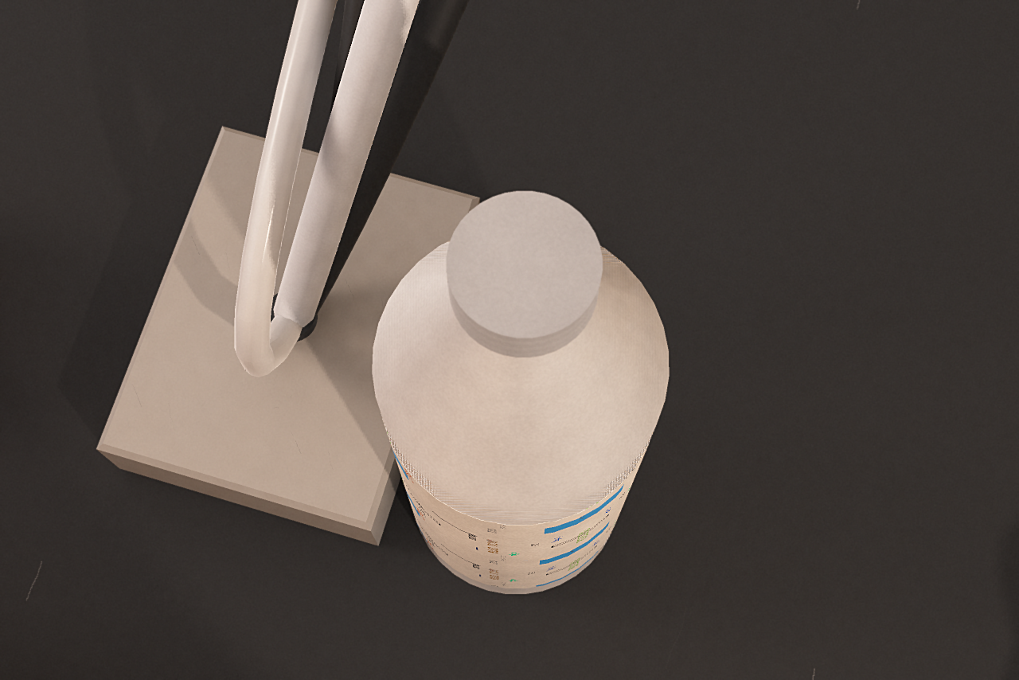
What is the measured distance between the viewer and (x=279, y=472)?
456 mm

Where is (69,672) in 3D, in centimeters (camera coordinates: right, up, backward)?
(-14.2, -10.8, -47.0)

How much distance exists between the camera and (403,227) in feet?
1.577

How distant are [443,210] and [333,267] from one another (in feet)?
0.166

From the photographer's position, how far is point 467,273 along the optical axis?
0.909 ft

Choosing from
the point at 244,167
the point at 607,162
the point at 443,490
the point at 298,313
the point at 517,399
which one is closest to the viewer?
the point at 517,399

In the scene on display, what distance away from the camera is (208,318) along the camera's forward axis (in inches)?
18.55

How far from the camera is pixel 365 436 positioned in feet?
1.508

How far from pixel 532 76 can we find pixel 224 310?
147mm

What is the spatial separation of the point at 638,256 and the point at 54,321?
205 mm

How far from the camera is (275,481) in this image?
0.455 m

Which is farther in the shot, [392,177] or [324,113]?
[324,113]

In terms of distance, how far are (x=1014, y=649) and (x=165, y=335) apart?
0.294 metres

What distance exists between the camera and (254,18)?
540mm

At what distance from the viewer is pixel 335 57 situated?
536 mm

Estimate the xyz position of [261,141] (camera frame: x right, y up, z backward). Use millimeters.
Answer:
(-84, 67, -490)

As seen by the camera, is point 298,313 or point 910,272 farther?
point 910,272
